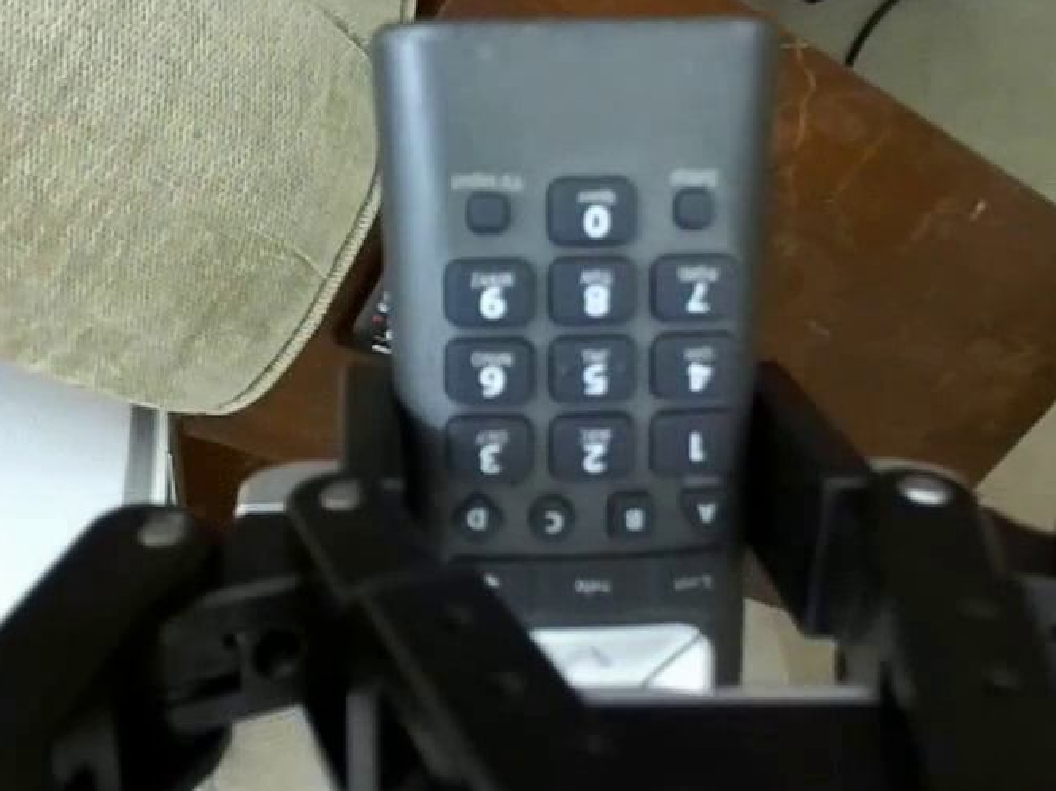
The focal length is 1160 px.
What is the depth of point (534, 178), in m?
0.141
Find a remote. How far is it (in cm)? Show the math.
Pixel: (575, 129)
Endpoints: (391, 354), (753, 354)
Span in the image = 753 − 391 = 362 px
True span ≈ 4.6 cm
Distance from the camera = focal length × true span / span in the image = 1160 × 4.6 / 362 = 14.7 cm
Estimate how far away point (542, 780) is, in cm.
7.6
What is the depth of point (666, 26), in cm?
13.8
